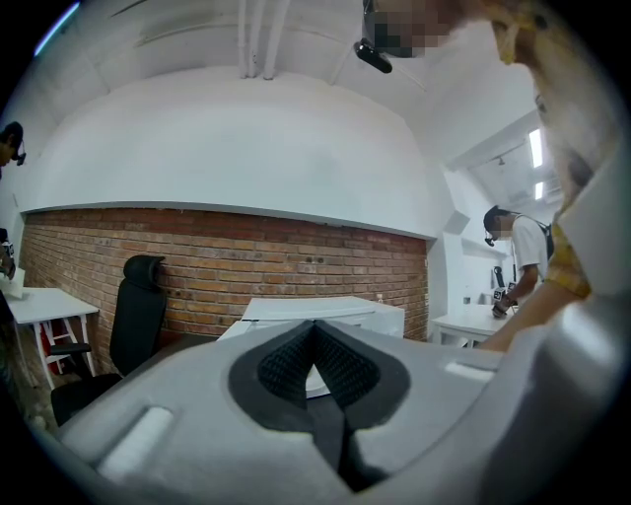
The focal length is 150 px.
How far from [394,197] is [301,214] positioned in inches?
29.01

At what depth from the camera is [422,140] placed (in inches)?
47.75

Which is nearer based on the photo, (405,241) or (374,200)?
(374,200)

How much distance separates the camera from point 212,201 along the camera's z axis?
24.88 inches

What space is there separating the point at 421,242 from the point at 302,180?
118.7 cm

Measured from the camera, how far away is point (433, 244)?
1.15 m

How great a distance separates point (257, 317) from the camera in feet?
1.02

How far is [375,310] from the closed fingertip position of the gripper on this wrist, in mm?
355

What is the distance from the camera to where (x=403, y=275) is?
1075 millimetres

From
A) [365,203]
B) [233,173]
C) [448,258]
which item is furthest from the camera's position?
[448,258]

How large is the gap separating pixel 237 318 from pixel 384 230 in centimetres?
106.0

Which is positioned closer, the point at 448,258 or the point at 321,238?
the point at 321,238

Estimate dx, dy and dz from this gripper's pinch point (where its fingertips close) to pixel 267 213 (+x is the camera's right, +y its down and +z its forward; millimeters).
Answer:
(-260, -252, 650)

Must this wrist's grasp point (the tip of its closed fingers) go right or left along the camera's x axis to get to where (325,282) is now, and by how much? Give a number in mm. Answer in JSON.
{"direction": "right", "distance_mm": 57}

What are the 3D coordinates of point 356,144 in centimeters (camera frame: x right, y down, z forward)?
(32.0, -82.1, 98.3)

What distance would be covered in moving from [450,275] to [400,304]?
536mm

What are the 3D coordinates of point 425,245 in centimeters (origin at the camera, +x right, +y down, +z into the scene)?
(105.2, -5.3, 122.6)

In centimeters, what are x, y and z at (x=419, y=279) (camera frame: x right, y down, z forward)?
(91.2, 25.3, 112.9)

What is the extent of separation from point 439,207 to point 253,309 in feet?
5.18

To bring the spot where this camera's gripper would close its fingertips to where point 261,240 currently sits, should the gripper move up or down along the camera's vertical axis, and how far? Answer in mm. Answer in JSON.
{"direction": "up", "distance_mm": 112}

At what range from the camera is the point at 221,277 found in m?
0.71

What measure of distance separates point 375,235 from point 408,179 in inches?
25.45

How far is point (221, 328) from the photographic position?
25.93 inches

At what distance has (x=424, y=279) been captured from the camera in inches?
45.32

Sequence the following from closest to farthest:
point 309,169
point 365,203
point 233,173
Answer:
1. point 233,173
2. point 309,169
3. point 365,203

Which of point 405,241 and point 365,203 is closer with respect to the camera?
point 365,203

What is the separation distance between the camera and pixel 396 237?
1117 mm
